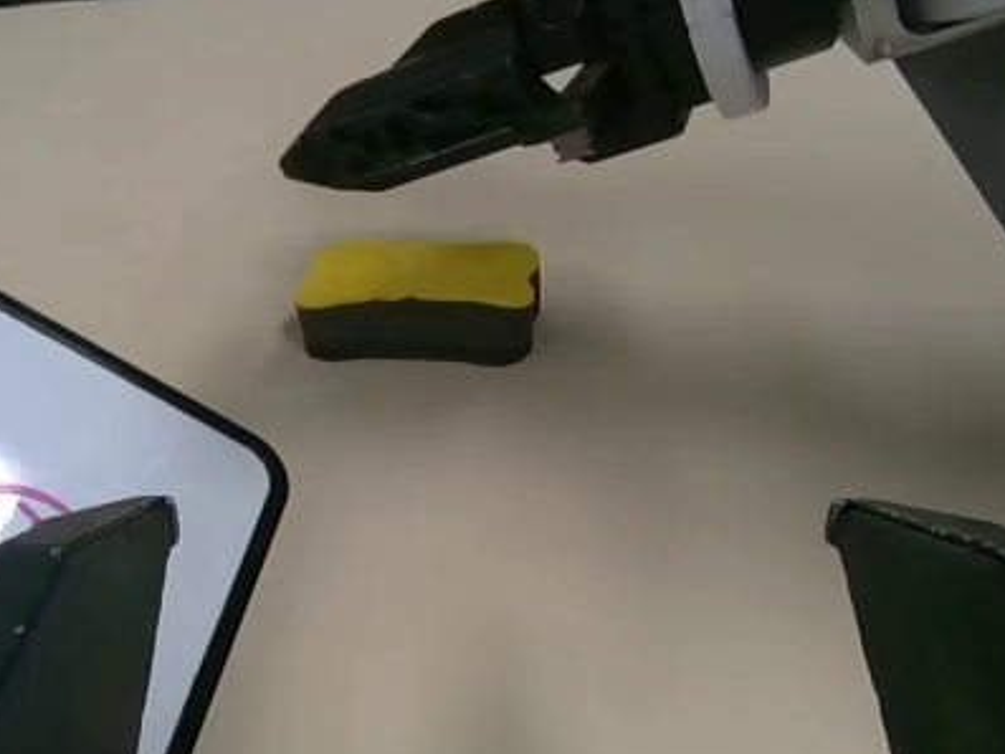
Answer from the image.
From the lens, the eraser is about 11 inches away.
In real life, the eraser is about 3 inches long.
